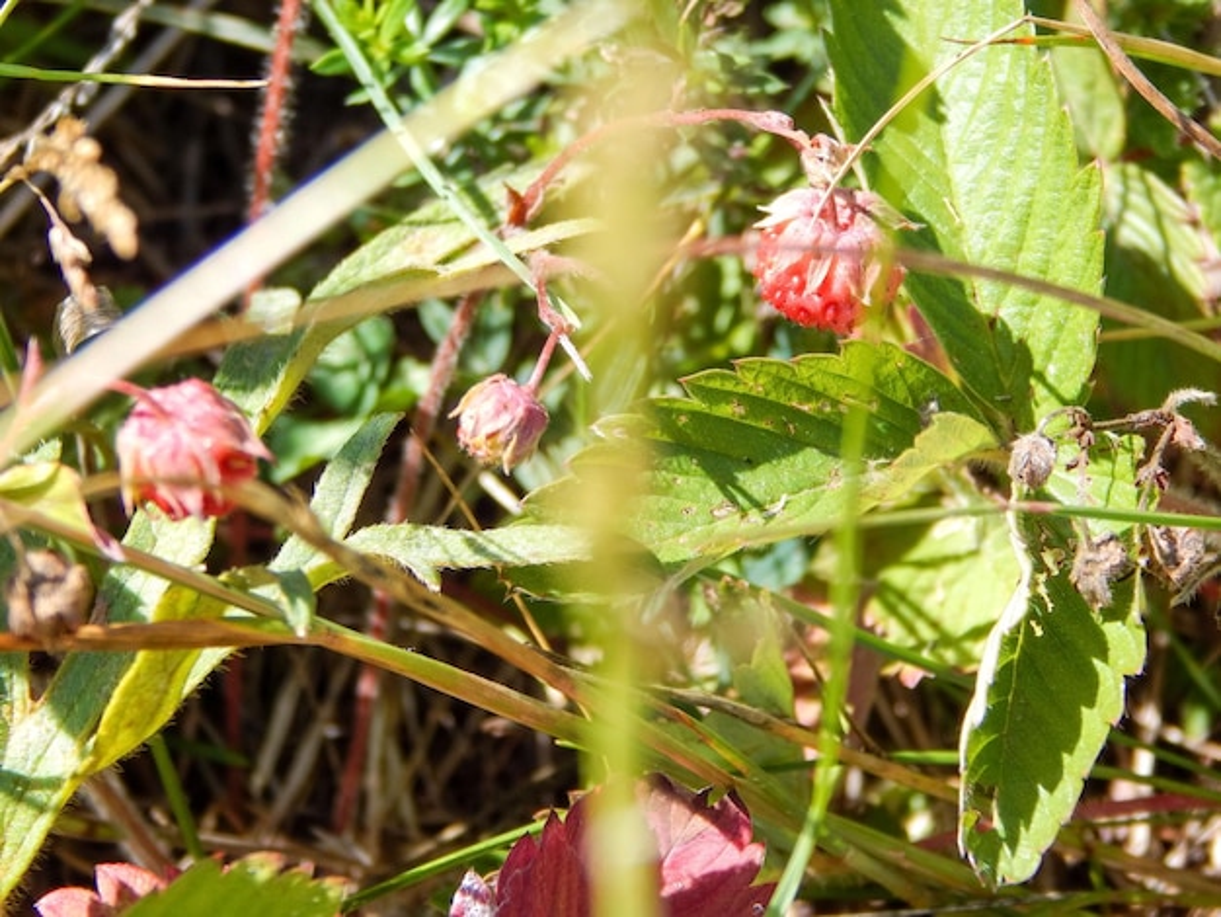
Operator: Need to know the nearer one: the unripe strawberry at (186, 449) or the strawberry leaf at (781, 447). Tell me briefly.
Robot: The unripe strawberry is closer.
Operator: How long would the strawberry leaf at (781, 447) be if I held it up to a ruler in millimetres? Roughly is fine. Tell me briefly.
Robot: I'd say 38 mm.
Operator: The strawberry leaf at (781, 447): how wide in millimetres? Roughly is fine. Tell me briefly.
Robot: My estimate is 15 mm.
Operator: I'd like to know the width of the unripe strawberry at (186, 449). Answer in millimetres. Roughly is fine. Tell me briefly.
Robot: Best guess: 11 mm.
